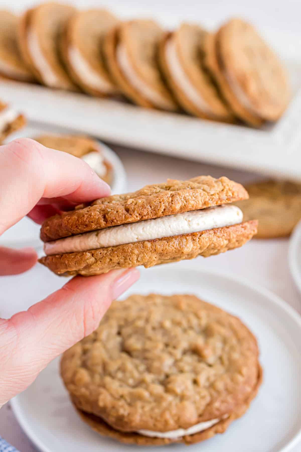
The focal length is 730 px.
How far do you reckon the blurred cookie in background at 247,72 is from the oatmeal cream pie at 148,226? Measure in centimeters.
~28.1cm.
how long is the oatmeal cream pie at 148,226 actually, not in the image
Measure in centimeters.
~7.0cm.
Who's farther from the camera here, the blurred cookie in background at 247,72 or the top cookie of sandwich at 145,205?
The blurred cookie in background.
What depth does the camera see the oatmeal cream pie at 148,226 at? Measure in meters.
~0.257m.
